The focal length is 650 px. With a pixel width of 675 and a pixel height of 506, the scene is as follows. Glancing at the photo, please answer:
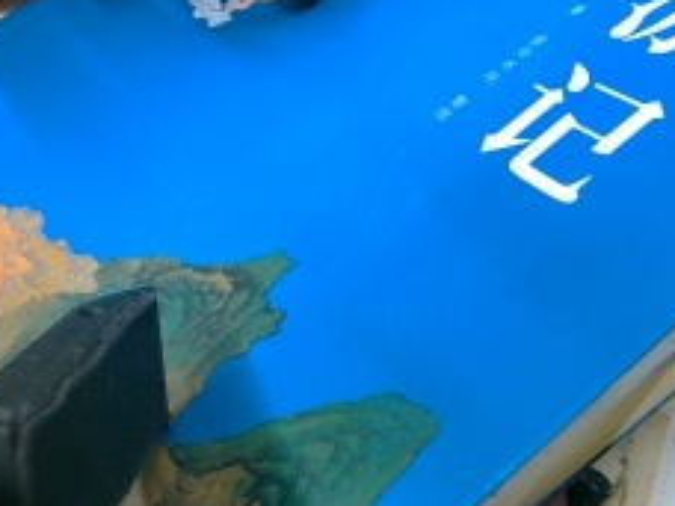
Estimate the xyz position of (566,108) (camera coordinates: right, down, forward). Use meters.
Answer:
(0.036, -0.023, 0.100)

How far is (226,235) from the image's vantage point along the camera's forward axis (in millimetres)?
111

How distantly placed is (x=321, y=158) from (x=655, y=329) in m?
0.07

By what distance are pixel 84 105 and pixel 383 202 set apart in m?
0.08

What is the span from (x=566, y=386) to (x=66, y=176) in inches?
4.04

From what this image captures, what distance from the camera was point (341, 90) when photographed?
0.430 ft

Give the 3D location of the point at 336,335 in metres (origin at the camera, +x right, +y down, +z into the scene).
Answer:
(0.000, 0.012, 0.091)

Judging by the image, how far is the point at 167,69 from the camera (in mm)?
152

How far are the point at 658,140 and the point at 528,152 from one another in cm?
1.8

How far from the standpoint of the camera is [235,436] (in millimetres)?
87

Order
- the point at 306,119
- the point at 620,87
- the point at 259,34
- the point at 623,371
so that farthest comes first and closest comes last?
the point at 259,34
the point at 306,119
the point at 620,87
the point at 623,371

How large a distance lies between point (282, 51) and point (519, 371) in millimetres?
97

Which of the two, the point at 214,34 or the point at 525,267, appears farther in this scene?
the point at 214,34

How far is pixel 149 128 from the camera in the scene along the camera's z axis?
0.14 metres

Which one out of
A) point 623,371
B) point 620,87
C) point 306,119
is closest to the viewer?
point 623,371

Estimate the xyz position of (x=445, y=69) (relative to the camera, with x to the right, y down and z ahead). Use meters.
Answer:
(0.019, -0.033, 0.116)

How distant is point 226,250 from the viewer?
0.11 meters

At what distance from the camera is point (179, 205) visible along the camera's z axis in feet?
0.39

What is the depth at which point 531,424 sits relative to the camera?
74mm

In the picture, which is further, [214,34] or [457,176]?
[214,34]

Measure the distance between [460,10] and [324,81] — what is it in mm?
30

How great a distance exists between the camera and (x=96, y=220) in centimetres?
12.0

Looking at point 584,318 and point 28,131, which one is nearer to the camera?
point 584,318
